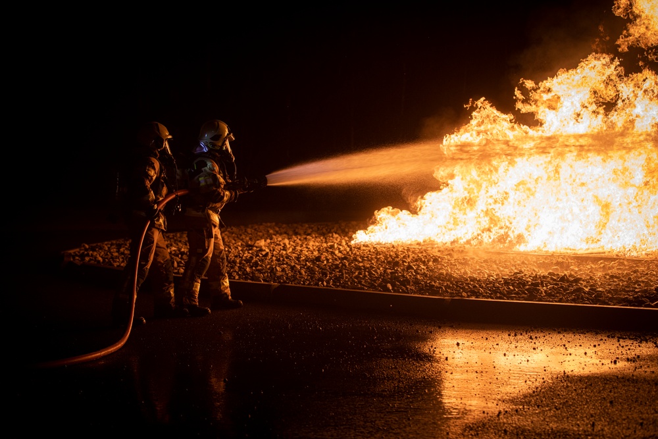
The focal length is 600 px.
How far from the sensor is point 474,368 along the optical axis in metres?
5.14

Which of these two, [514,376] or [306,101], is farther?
[306,101]

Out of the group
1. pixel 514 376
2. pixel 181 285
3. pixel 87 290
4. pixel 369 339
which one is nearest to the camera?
pixel 514 376

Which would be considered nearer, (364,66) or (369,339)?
(369,339)

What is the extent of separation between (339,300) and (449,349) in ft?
6.86

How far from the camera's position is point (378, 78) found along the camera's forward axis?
17359 millimetres

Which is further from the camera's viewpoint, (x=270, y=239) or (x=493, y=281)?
(x=270, y=239)

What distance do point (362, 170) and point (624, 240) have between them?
7175mm

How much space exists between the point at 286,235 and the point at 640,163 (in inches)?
261

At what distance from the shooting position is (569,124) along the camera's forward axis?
10570 mm

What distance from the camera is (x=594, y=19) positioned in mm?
14523

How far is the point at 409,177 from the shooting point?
15594mm

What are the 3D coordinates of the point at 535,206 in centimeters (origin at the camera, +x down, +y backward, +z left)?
(-22, -1030, -353)

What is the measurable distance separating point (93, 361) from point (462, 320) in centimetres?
385

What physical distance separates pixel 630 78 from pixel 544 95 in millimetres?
1422

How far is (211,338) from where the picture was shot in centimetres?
620

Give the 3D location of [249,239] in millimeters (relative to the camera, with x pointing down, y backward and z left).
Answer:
(399, -12195, 1601)

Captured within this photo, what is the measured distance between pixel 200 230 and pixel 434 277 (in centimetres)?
312

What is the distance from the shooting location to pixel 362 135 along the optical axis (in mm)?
17172

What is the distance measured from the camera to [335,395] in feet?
14.9

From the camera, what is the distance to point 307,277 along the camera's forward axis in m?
8.46

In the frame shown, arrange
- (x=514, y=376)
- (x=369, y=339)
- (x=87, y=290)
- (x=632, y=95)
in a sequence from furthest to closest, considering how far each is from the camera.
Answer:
(x=632, y=95), (x=87, y=290), (x=369, y=339), (x=514, y=376)

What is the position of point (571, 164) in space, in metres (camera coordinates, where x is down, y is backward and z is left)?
(-0.92, -10.09, -4.05)
